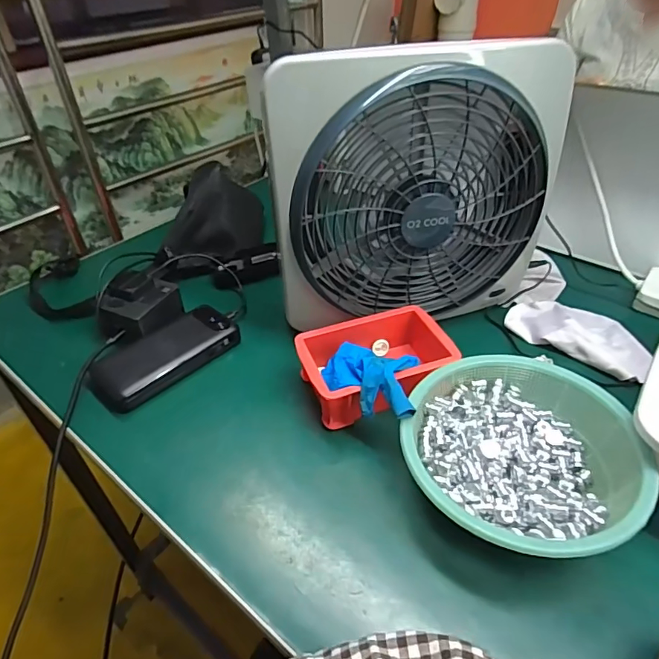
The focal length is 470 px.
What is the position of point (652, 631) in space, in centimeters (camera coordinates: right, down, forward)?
(22.3, 20.9, 32.4)

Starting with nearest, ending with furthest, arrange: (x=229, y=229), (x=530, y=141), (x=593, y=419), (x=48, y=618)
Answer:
1. (x=593, y=419)
2. (x=530, y=141)
3. (x=229, y=229)
4. (x=48, y=618)

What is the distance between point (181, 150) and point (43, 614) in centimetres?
155.6

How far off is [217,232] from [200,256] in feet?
0.144

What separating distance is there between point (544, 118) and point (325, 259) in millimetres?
262

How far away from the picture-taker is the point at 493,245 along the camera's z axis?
52.5cm

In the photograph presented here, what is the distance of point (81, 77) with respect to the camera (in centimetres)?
150.0

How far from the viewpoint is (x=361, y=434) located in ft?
1.522

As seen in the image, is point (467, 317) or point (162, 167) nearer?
point (467, 317)

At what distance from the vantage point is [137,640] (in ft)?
3.435

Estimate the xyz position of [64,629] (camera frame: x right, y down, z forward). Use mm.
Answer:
(-645, 730, 1144)

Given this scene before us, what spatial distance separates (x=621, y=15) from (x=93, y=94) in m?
1.518

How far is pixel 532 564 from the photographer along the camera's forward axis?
1.222 feet

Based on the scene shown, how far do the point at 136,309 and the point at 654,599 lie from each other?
558mm

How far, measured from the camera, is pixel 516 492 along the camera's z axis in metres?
0.388

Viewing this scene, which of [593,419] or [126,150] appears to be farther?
[126,150]

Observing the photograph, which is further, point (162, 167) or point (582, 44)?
point (162, 167)

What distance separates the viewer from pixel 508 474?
1.320 ft

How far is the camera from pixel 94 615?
1189 millimetres

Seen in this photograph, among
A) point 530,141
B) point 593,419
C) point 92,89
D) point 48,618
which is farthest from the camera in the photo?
point 92,89

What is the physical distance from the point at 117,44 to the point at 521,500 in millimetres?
1808

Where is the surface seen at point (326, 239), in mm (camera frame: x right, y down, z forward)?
(-3, -92, 479)

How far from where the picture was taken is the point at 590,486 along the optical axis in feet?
1.327
